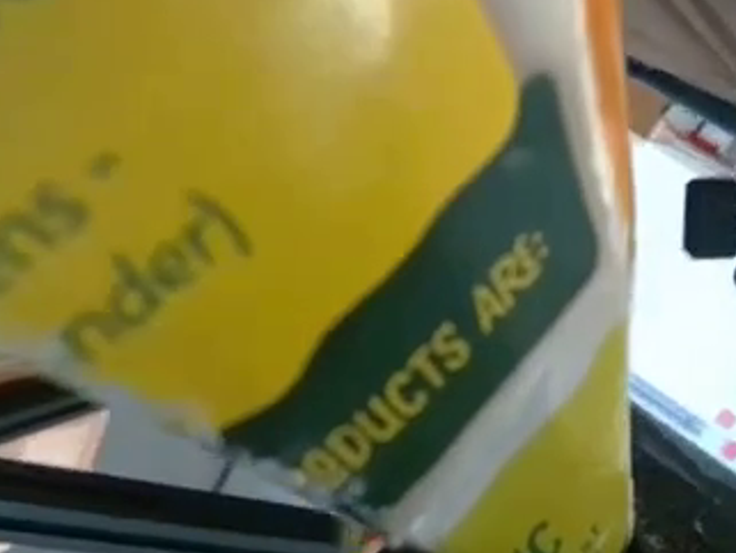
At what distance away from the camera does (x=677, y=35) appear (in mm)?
614

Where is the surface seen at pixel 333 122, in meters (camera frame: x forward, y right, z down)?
(0.050, -0.002, -0.010)

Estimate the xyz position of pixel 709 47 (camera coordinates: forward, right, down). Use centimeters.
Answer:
(60.3, 29.1, -19.7)

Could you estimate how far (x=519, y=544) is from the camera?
0.065 meters

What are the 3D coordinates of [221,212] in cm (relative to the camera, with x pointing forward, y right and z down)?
(4.9, -0.9, -0.4)

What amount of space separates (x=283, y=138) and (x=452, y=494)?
1.36 inches

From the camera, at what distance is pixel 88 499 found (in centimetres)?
28.5

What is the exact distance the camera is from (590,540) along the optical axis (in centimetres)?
7.3

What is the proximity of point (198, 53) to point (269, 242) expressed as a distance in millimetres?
12

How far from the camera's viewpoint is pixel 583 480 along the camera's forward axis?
0.070 m

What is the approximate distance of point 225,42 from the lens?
0.046 m

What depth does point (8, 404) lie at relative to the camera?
0.378m

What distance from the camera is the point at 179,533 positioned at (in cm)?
30.0

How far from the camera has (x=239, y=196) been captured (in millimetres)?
49
